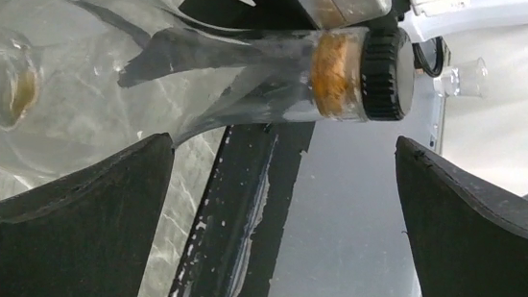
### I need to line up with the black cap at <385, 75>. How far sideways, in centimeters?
Right by 3.1 centimeters.

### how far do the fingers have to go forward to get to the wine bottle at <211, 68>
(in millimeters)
25 millimeters.

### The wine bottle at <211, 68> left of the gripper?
Yes.

